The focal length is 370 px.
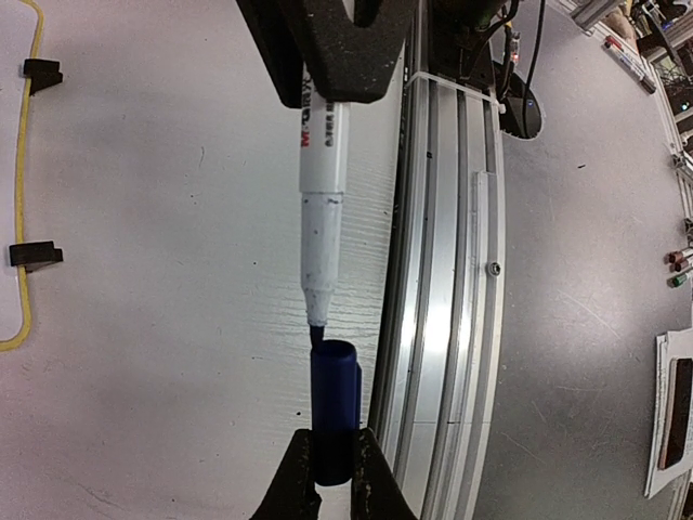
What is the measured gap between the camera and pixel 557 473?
25.9cm

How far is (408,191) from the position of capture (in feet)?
0.929

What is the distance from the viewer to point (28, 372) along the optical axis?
186 millimetres

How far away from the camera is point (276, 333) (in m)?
0.240

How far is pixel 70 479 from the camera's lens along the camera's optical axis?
17.8 cm

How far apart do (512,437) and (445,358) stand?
99 millimetres

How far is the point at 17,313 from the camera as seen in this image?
16.7cm

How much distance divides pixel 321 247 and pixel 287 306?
176mm

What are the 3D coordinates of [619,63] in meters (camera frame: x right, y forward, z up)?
(0.492, 0.451, 0.330)

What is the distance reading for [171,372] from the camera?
216 millimetres

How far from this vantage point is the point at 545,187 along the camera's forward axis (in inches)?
12.46

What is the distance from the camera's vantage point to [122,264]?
0.723 ft

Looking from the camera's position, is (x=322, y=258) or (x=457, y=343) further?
(x=457, y=343)

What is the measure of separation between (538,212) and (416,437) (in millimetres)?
224

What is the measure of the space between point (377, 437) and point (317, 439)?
0.180 meters

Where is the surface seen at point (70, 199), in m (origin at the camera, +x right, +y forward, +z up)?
(-0.192, 0.217, 0.039)

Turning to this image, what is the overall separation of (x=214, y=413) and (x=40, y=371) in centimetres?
13.0

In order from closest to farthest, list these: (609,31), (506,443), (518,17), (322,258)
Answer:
(322,258), (506,443), (518,17), (609,31)

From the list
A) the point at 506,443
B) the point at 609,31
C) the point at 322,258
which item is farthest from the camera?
the point at 609,31

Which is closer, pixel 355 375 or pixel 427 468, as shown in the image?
pixel 355 375

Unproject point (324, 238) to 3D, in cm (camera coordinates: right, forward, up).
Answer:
(-0.3, 7.6, 0.3)

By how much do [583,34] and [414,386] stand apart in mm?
592

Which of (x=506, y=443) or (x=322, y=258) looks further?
(x=506, y=443)
